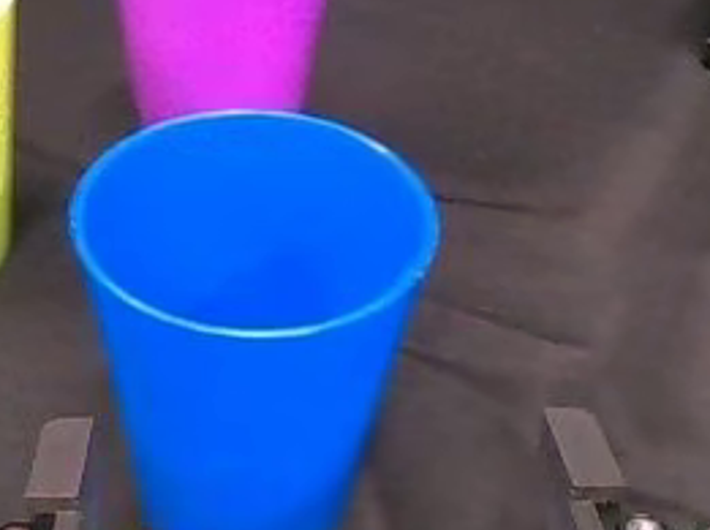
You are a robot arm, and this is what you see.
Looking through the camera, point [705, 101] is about 15.3 inches away.
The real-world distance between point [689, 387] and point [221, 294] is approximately 4.9 inches.
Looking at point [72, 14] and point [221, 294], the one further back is point [72, 14].
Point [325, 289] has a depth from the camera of 9.1 inches.
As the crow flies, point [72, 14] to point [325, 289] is 8.7 inches.
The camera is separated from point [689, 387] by 11.1 inches.
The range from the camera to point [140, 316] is 6.6 inches.
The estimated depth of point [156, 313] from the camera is 6.5 inches.
